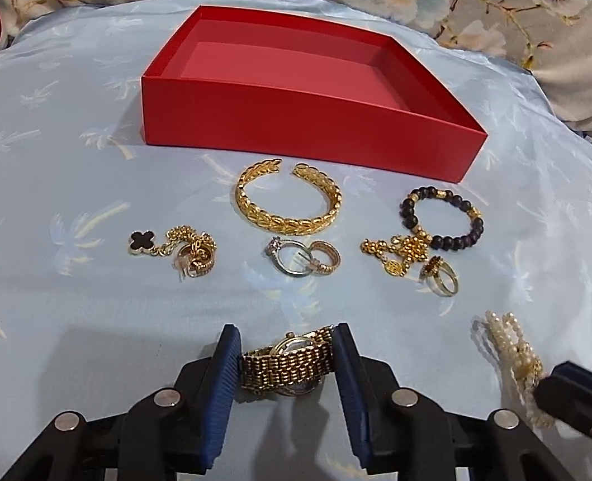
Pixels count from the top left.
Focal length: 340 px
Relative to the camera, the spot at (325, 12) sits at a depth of 46.5 cm.
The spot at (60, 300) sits 12.3 cm from the camera.
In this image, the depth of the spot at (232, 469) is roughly 9.8 cm.
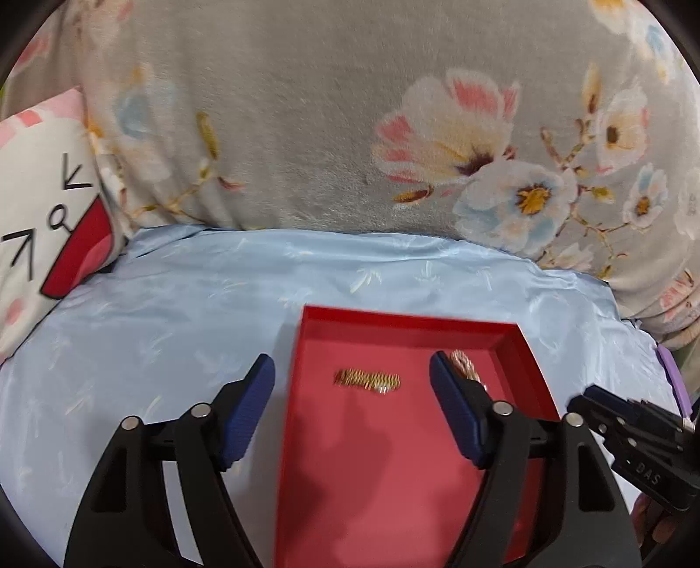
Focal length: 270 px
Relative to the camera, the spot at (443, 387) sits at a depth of 9.7 cm.
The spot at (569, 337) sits 30.8 cm from the camera.
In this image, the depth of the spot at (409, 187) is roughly 34.7 cm.
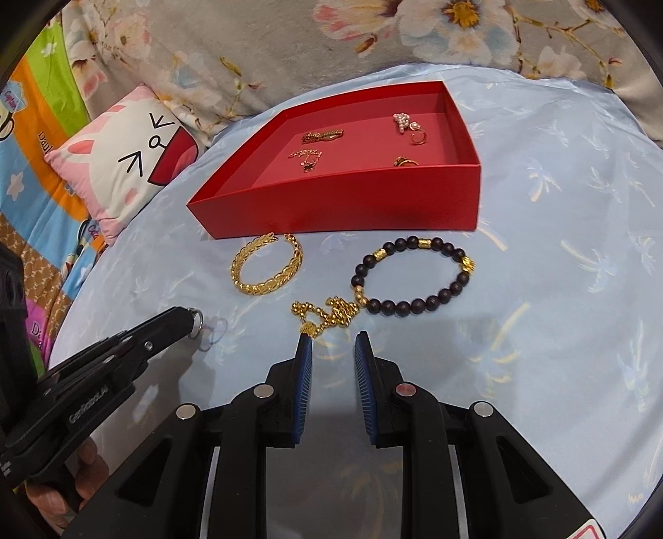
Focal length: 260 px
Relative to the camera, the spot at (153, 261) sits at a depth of 27.5 cm.
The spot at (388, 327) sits 13.2 cm from the camera.
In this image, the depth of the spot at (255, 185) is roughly 28.6 cm.
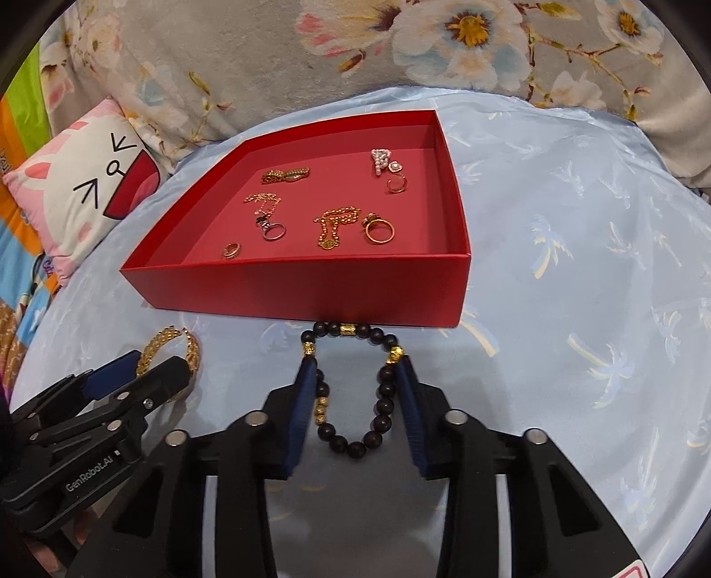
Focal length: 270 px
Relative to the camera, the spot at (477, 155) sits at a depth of 24.7 cm.
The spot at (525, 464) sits 5.6 cm from the camera.
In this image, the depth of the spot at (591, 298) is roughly 12.5 cm.
